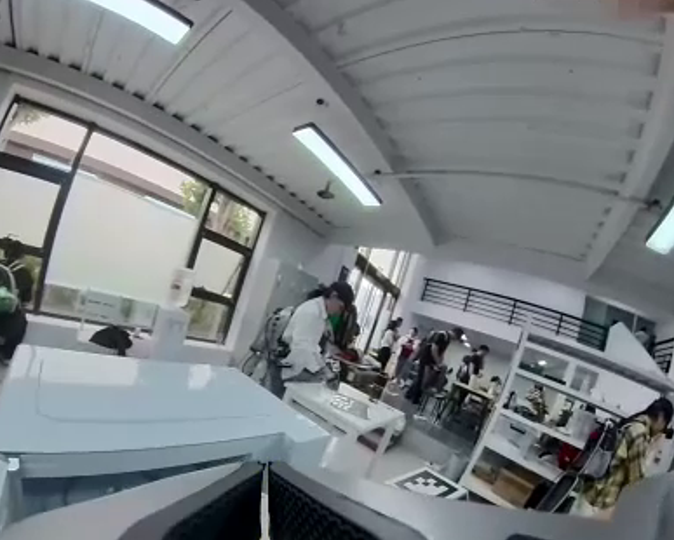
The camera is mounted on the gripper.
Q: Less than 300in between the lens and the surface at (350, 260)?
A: Yes
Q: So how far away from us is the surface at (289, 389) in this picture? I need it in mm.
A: 1503mm
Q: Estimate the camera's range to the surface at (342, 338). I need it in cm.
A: 490.5cm
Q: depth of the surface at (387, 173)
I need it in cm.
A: 256.9cm
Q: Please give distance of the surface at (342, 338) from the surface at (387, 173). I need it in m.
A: 3.214m
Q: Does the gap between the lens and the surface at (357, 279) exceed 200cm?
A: Yes
